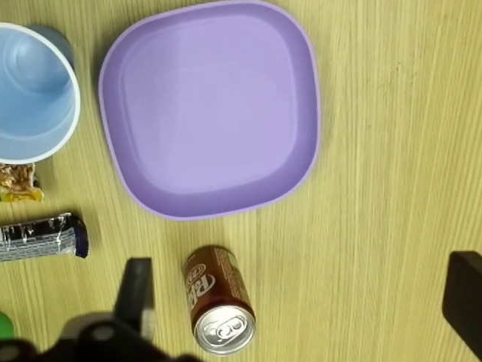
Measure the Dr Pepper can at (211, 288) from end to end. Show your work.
Physical span ≈ 11.2 cm
Edges: (198, 247), (233, 353)
Span in the image = √((233 − 198)² + (353 − 247)²) = 112 px
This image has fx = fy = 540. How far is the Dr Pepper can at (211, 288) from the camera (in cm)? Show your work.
Distance from the camera = focal length × physical span ÷ span in the image = 540 × 11.2 ÷ 112 = 54.0 cm
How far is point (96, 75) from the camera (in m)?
0.465
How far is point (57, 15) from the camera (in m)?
0.441
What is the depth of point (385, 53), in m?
0.479
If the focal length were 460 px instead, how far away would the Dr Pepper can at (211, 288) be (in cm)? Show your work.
Distance from the camera = focal length × physical span ÷ span in the image = 460 × 11.2 ÷ 112 = 46.0 cm
